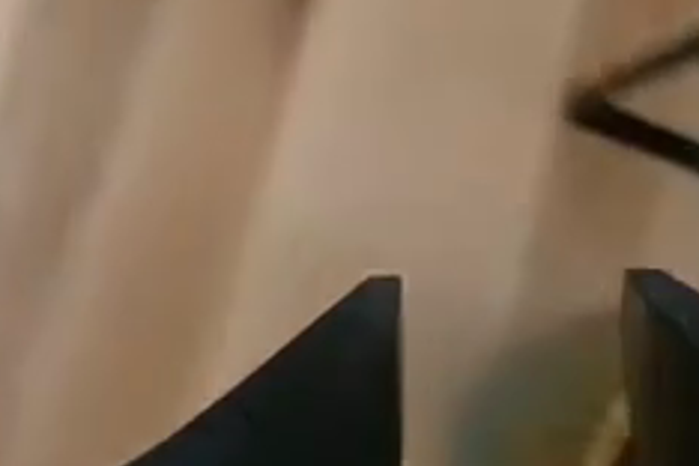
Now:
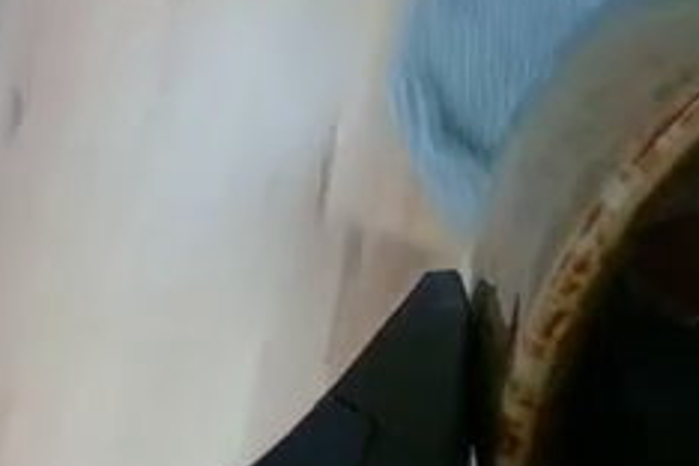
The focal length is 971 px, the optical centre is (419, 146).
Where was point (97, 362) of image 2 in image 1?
out of view
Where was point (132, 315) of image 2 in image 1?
out of view
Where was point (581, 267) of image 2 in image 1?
moved
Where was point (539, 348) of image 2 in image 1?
moved
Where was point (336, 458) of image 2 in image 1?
on the gripper
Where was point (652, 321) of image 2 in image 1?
on the gripper
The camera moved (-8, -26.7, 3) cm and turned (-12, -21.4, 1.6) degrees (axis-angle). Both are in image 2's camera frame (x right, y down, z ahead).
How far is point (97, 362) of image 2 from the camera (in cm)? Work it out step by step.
Match in image 1: out of view, so can't triangulate
Estimated depth ≈ 24.6 cm
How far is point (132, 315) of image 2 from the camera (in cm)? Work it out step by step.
Match in image 1: out of view, so can't triangulate
Estimated depth ≈ 24.5 cm
